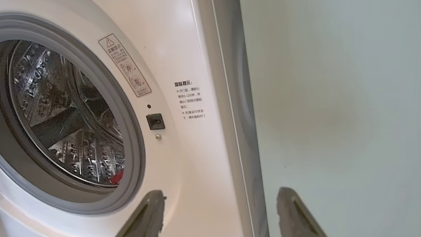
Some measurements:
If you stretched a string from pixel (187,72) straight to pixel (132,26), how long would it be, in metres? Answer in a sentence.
Pixel (187,72) and pixel (132,26) are 0.077 metres apart.
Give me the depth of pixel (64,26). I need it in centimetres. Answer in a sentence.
Relative to the camera, pixel (64,26) sits at a depth of 36.3 centimetres.
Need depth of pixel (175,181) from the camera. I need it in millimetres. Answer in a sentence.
The distance between the lens and pixel (175,181) is 416 millimetres.
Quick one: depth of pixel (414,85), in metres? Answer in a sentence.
The z-distance from the camera to pixel (414,85) is 0.284 metres.
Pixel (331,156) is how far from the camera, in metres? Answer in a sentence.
The range from the camera to pixel (331,156) is 0.335 metres.
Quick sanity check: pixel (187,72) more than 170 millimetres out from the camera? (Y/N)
Y.
